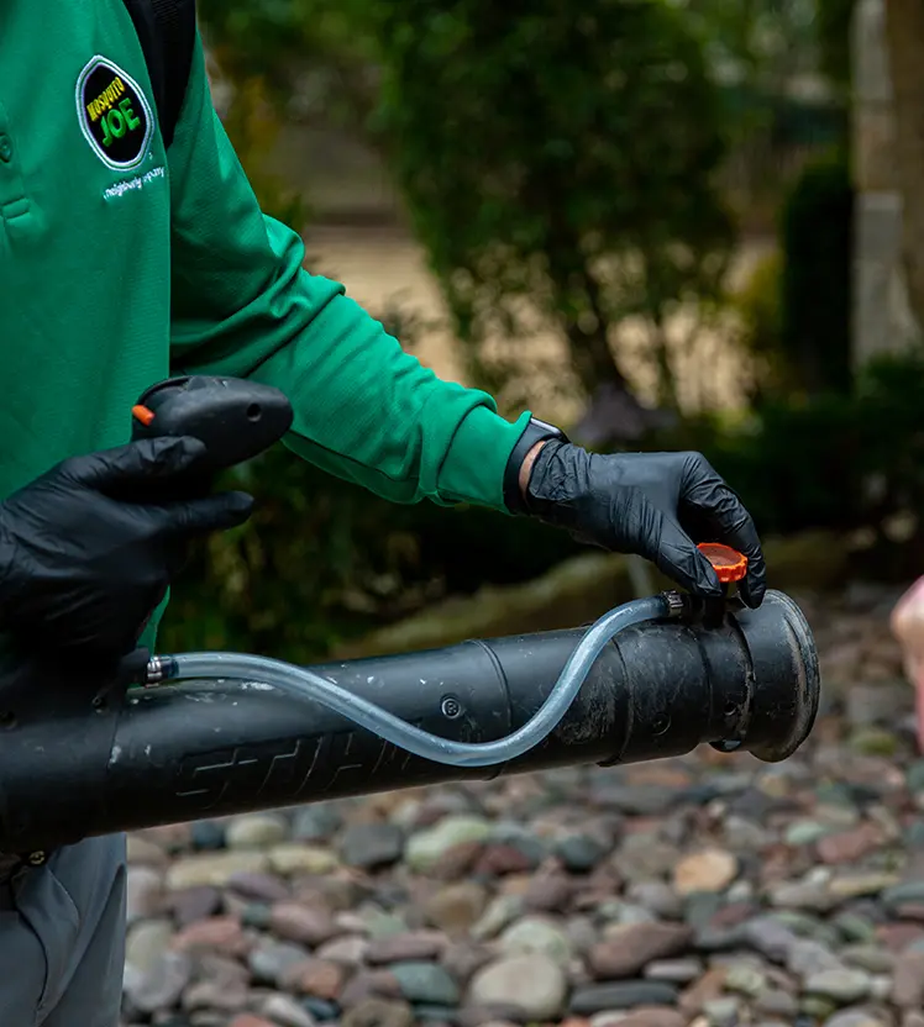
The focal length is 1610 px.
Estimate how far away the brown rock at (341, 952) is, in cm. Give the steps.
Edges: (317, 948), (363, 959)
True size ≈ 9.5 cm
Apparent size = √((363 − 317)² + (959 − 948)²) = 47 px
Distance = focal length × true size / apparent size = 1610 × 9.5 / 47 = 325.4 cm
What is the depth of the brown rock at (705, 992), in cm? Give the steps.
Edges: (682, 1010), (725, 971)
True size ≈ 11.1 cm
Apparent size = √((725 − 682)² + (1010 − 971)²) = 58 px
Distance = focal length × true size / apparent size = 1610 × 11.1 / 58 = 308.1 cm
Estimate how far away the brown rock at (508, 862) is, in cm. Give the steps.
Edges: (474, 872), (534, 860)
True size ≈ 13.7 cm
Apparent size = √((534 − 474)² + (872 − 860)²) = 61 px
Distance = focal length × true size / apparent size = 1610 × 13.7 / 61 = 361.6 cm
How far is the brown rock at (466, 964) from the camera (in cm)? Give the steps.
Edges: (451, 975), (482, 946)
True size ≈ 8.5 cm
Apparent size = √((482 − 451)² + (975 − 946)²) = 42 px
Distance = focal length × true size / apparent size = 1610 × 8.5 / 42 = 325.8 cm
